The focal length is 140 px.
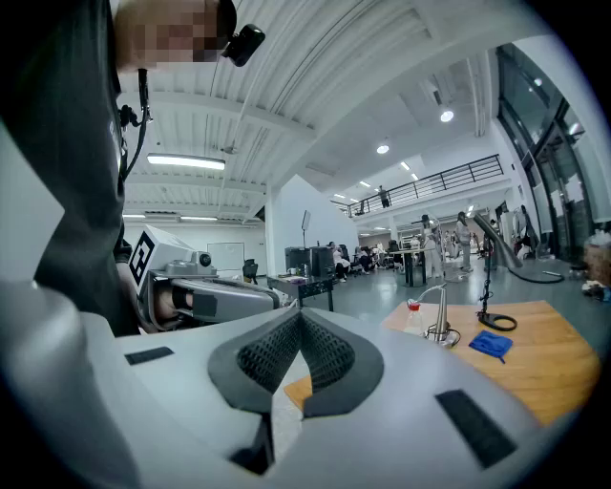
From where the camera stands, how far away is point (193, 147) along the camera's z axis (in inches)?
62.87

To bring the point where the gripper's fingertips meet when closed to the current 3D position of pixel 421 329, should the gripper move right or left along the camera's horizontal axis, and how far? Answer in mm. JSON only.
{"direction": "right", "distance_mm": 381}

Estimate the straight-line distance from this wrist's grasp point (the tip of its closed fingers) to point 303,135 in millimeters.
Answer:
2063

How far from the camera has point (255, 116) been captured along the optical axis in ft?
4.068

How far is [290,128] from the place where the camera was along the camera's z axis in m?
1.490

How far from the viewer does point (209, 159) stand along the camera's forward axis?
166.1 cm

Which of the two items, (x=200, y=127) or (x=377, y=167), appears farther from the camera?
(x=377, y=167)

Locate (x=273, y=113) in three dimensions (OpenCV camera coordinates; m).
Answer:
(-0.393, -1.563, 1.374)

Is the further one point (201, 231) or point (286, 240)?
point (201, 231)

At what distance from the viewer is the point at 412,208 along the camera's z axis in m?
4.015

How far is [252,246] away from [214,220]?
152.9 centimetres

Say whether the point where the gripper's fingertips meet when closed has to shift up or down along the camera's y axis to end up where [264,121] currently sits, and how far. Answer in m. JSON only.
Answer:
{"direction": "up", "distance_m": 1.432}

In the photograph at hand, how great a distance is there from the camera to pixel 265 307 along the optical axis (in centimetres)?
12.5

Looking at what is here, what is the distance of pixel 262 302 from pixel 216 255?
4.599m

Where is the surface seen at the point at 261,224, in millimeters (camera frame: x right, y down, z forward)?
(-1492, -583, 4648)

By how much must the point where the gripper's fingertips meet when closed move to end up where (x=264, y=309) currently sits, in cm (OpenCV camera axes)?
(-3.1, 1.0, 1.8)

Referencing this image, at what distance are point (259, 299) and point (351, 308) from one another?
234.5cm

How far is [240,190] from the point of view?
110.57 inches

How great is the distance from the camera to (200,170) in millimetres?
2241

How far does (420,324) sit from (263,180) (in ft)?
10.646

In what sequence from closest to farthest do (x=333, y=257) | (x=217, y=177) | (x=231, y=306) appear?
(x=231, y=306) < (x=217, y=177) < (x=333, y=257)

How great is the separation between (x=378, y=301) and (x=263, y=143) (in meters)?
3.072

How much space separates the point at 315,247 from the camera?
3.319 meters

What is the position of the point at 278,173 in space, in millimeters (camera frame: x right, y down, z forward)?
(-510, -1273, 2480)

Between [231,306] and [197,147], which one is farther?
[197,147]

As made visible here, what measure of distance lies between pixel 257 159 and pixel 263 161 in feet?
0.437

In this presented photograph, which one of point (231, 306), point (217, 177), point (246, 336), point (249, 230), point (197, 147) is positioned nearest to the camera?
point (246, 336)
